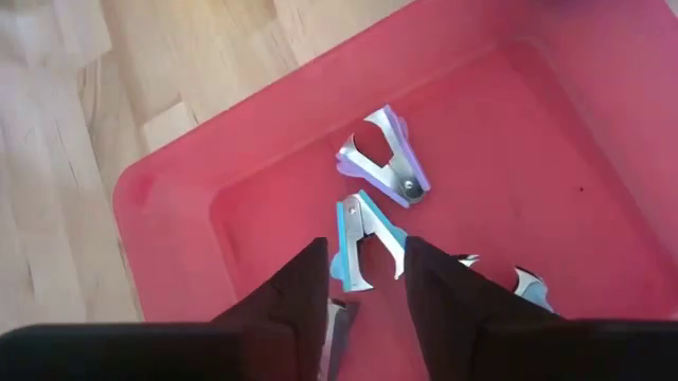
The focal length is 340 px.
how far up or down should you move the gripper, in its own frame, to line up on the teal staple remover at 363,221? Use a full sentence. For the arm to point straight at the teal staple remover at 363,221, its up/down shift in the gripper's own frame is 2.7 centimetres down.
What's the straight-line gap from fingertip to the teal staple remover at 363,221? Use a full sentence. Right now, the teal staple remover at 363,221 is 8.5 centimetres from the gripper tips.
